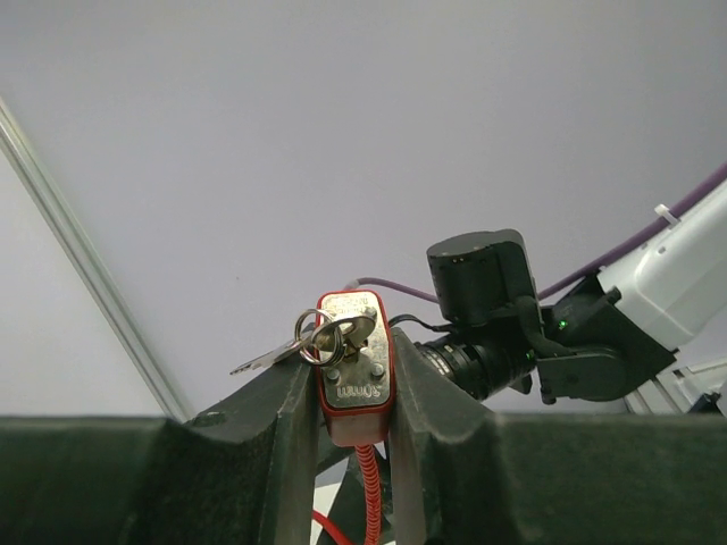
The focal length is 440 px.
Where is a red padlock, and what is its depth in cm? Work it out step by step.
Location: (357, 388)
Edge pixels: (319, 368), (393, 368)
Span in the image = 393 - 319 = 74 px
Physical span ≈ 1.8 cm
Distance = focal length * physical span / span in the image = 440 * 1.8 / 74 = 10.7 cm
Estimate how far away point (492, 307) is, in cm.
30.7
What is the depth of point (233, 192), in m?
0.679
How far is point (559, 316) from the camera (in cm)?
32.6
